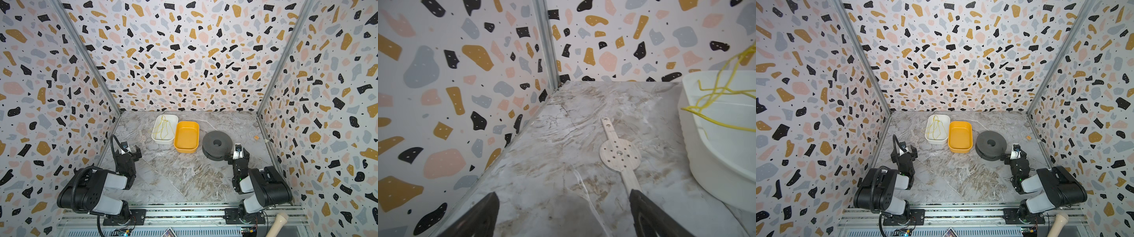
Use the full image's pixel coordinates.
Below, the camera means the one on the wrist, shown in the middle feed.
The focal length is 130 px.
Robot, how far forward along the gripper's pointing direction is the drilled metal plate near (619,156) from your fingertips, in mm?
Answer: 113 mm
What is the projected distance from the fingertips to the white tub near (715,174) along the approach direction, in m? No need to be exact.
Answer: 0.04 m
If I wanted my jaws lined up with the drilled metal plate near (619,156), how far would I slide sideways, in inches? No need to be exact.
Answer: 4 in to the right
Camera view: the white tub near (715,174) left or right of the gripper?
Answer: right
